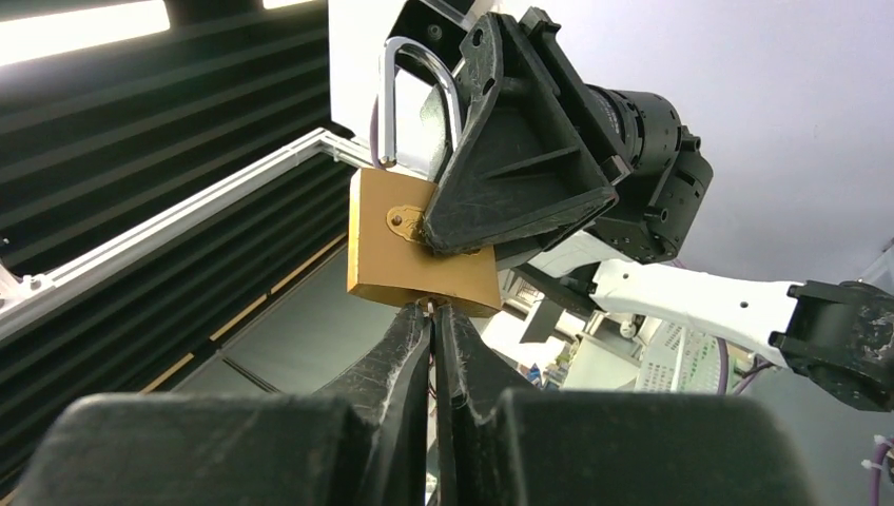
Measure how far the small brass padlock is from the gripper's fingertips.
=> 1.6 centimeters.
